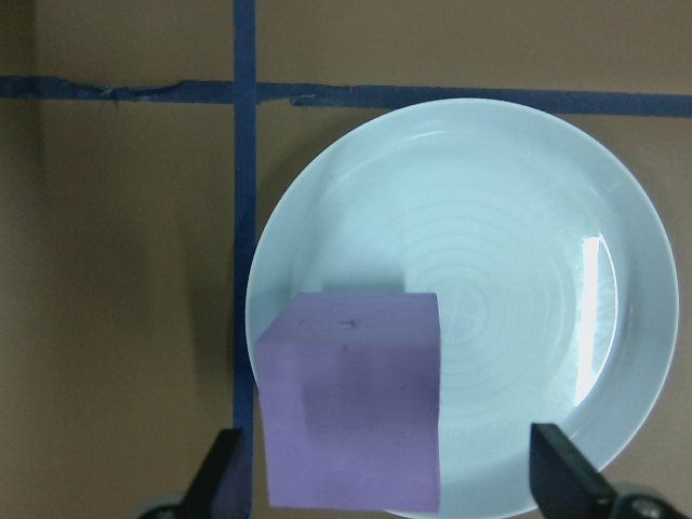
Please tell me the depth of point 2,227 as seen from the camera. Measure in m.

Approximately 0.25m.

Determine whether point 361,202 is located at a distance greater than 0.42m from the camera. Answer yes or no.

No.

Tell me how far into the scene point 5,223 sits, measured from the camera. Measure in m.

Approximately 0.25m.

Judge whether point 628,395 lies more than 0.1m away from the camera. Answer yes or no.

Yes.

Depth to point 664,446, please. Measure in m.

Approximately 0.25m.

